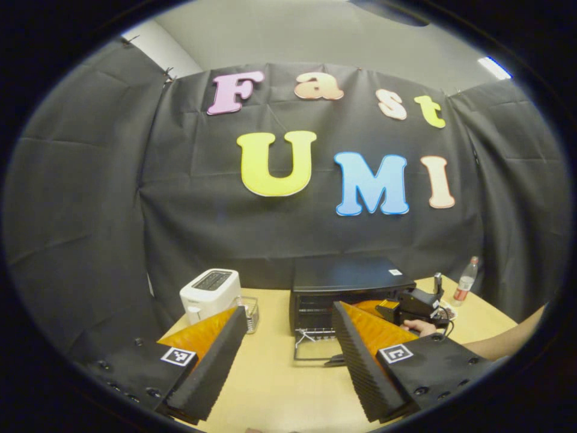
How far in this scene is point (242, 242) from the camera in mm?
791

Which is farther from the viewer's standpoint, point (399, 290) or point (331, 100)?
point (331, 100)

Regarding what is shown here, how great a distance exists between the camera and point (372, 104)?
74.1cm

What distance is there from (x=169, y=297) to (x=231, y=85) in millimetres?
1331

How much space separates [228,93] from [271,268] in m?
1.012

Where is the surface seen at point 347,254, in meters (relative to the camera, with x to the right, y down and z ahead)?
(0.260, 0.190, 0.806)

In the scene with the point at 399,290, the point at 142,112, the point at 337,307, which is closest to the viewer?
the point at 337,307

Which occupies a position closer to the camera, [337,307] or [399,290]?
[337,307]

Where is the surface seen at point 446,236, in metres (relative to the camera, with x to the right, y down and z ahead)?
(0.838, 0.111, 0.759)

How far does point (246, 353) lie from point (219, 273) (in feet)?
1.045

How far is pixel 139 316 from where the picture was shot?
56.6 centimetres

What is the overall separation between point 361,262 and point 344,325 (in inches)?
23.20

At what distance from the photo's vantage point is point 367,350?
0.227ft

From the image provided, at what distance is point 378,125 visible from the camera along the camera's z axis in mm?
755

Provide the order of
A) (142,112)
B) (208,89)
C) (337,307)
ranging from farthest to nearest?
1. (208,89)
2. (142,112)
3. (337,307)

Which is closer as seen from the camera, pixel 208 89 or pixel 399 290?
pixel 399 290

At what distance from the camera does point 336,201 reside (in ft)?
2.589

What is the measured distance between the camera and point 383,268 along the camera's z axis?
1.827 ft

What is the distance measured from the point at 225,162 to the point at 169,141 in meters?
0.339

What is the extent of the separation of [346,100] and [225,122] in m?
0.602

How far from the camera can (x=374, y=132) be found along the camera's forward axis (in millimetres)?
762

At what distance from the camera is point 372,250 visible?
80.2 cm

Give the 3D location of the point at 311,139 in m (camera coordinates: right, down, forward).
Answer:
(0.101, -0.382, 0.771)
